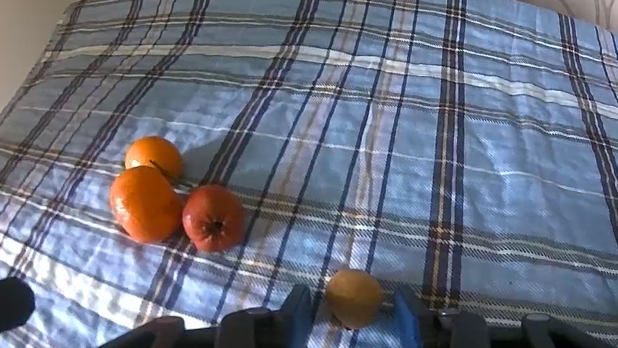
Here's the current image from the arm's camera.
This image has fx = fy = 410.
1. How wide must the gripper open to fit around the small yellow-brown fruit located at (352,294)?
Roughly 2.4 cm
2. need distance the small yellow-brown fruit located at (352,294) to the plaid cloth located at (462,145)
Roughly 12.1 cm
3. Checking: how far is the small yellow-brown fruit located at (352,294) from my camera right now?
Roughly 15.6 cm
4. From this vantage point, how far off is the plaid cloth?
Roughly 23.2 cm
